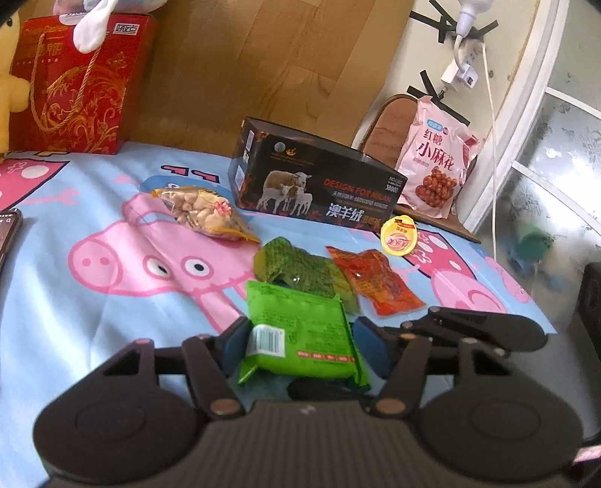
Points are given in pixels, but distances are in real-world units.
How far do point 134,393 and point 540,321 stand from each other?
0.568 metres

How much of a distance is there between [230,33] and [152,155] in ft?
0.754

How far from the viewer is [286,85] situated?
1.335ft

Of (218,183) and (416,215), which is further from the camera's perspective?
(416,215)

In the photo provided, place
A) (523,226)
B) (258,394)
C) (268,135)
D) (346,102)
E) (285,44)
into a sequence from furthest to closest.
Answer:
(523,226), (346,102), (285,44), (268,135), (258,394)

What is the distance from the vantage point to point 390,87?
46.5 centimetres

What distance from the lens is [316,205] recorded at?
0.304 m

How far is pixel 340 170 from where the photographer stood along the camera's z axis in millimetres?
288

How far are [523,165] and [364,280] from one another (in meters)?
0.692

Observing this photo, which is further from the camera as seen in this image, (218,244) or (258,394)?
(218,244)

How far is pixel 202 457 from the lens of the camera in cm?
4.1

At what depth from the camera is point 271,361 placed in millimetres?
125

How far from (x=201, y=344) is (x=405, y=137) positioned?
0.570m

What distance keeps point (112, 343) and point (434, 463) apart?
0.465 feet

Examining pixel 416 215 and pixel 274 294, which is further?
pixel 416 215

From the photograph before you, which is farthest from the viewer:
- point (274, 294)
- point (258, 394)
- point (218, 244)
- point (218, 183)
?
point (218, 183)

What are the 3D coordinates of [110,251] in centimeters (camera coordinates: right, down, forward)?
(-13.5, -0.5, 15.9)

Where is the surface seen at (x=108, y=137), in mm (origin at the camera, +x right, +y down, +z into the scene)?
(-258, -158, 271)

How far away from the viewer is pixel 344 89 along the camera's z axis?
0.435 m

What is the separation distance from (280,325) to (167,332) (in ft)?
0.202

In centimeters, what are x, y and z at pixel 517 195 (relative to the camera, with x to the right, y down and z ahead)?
(57.3, -17.3, 59.2)

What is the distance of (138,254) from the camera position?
165 millimetres

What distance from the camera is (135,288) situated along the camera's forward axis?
145mm
